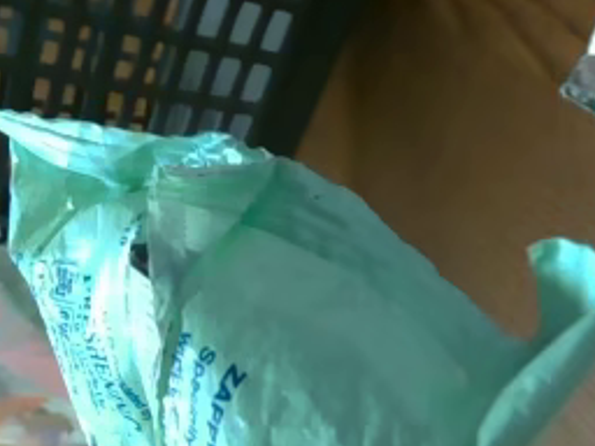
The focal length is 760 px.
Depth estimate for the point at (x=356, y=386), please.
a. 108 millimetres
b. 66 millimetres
b
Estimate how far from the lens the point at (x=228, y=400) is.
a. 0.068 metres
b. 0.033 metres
a
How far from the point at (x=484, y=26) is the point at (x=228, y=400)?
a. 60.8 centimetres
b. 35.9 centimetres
b
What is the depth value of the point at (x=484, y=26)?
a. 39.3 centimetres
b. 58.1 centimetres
a
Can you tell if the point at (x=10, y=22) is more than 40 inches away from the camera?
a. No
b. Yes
a
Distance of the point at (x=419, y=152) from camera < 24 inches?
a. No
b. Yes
b
